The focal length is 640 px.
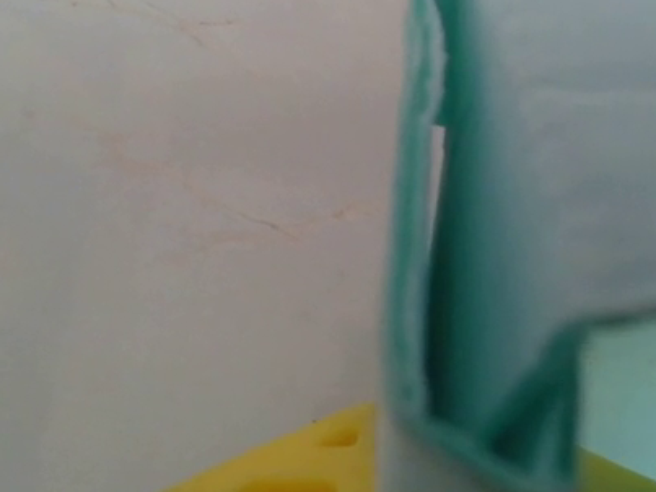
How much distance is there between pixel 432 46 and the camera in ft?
0.440

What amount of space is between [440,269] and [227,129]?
5.4cm

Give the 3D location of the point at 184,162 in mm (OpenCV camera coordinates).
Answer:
(-30, -18, 138)

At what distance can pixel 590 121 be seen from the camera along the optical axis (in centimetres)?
12.4

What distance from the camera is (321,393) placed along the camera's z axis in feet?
0.417

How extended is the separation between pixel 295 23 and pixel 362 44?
1.6cm

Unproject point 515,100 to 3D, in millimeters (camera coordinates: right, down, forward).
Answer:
(39, -30, 127)

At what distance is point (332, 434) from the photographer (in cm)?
8.3

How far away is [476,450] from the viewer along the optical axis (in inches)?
2.97

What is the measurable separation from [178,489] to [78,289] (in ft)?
0.249

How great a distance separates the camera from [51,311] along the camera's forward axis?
137mm

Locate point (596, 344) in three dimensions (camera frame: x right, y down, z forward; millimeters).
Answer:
(50, 18, 116)

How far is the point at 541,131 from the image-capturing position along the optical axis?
125mm

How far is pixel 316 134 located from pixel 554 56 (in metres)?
0.053

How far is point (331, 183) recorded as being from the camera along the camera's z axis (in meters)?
0.133

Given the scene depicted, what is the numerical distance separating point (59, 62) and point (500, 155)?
99 mm

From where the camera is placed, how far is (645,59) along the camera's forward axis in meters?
0.124

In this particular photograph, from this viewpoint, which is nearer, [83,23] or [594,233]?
[594,233]
